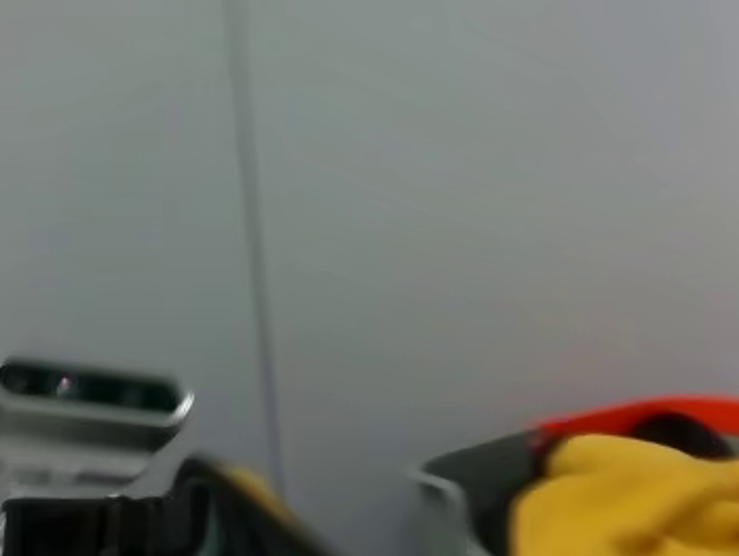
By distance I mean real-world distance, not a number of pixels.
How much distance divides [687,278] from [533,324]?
0.137 metres

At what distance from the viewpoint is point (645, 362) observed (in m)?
0.969

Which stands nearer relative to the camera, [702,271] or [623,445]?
[623,445]

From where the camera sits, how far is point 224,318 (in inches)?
32.87

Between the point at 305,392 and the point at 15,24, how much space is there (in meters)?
0.303

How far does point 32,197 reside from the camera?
0.781 meters

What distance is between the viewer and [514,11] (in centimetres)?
88.1

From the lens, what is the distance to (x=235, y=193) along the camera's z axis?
82.6cm

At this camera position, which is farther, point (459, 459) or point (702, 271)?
point (702, 271)

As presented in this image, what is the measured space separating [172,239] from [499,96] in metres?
0.250

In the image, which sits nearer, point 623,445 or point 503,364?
point 623,445

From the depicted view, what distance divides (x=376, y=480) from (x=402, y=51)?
29.4cm

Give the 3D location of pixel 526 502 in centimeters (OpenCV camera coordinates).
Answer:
(8.8, 12.5, 72.4)

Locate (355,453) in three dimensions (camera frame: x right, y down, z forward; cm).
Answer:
(-0.9, 12.0, 87.9)

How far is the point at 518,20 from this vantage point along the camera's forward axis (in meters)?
0.883

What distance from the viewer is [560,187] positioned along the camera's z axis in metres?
0.919

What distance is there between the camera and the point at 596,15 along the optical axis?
90.8 cm

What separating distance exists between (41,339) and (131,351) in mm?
58

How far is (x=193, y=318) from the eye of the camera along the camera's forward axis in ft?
2.713

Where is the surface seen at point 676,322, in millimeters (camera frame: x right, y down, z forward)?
(231, 33, 978)

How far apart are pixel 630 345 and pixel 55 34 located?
1.549 feet
